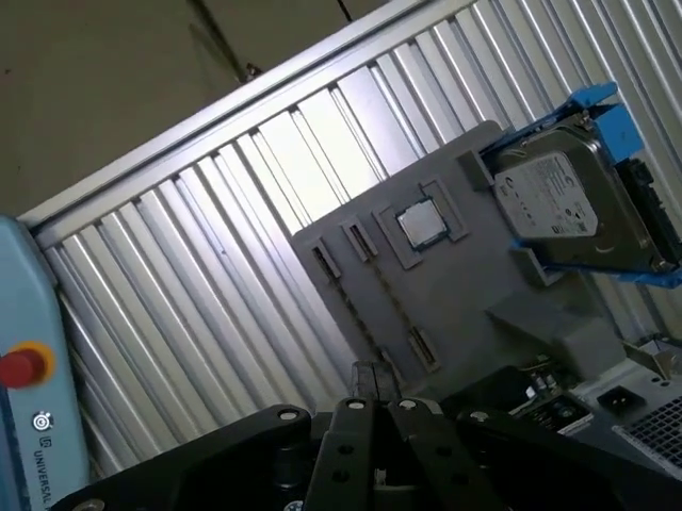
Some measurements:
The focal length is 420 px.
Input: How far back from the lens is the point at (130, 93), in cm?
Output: 106.9 centimetres
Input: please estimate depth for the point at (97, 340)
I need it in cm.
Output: 37.3 centimetres
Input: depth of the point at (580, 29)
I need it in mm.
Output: 365 millimetres
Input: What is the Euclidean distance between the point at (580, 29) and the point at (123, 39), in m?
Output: 1.087 metres
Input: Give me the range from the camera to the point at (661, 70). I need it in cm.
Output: 36.9 centimetres
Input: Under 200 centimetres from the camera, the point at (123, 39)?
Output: yes
